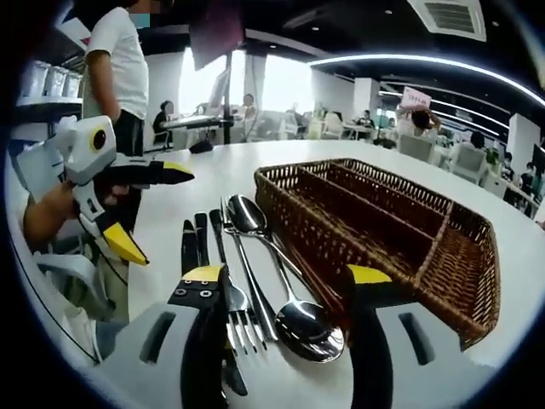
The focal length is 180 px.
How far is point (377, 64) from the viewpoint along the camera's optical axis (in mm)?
3473

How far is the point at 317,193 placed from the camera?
281 mm

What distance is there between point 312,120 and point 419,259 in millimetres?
4329

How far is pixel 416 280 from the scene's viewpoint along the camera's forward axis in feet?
0.29

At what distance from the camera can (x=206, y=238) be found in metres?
0.20

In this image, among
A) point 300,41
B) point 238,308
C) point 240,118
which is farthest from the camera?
point 300,41

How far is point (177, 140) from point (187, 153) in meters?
2.28

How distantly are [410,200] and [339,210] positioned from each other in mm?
118

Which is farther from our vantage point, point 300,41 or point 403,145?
point 300,41

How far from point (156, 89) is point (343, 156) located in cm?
444.7

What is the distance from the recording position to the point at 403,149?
1555mm

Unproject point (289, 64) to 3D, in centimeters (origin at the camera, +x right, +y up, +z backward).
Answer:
(21.3, 349.7, -413.7)

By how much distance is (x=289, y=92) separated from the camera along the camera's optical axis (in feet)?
14.52

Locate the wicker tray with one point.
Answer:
(460,290)

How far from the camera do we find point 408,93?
1.92 m

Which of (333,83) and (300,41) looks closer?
(300,41)

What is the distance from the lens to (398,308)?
0.05 m

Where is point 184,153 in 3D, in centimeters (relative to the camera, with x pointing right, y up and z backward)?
(-34.5, 12.7, -55.9)
